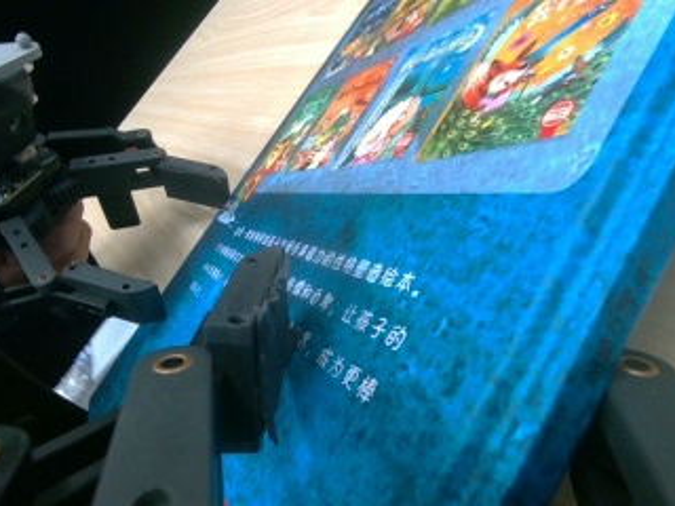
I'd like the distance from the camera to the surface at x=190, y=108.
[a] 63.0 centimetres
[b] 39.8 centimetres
b

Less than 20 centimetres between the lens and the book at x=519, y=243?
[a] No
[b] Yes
b

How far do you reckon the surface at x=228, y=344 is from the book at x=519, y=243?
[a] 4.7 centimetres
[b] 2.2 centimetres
a

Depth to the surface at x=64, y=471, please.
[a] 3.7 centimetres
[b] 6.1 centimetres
b

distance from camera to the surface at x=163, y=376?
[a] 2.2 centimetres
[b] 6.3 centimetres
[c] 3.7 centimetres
b

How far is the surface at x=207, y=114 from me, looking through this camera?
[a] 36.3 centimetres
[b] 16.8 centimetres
a

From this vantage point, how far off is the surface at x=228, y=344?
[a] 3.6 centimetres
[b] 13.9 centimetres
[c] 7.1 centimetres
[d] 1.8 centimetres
c

